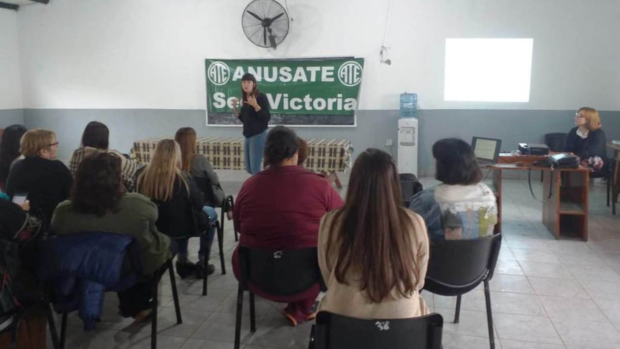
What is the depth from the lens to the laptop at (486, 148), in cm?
417.2
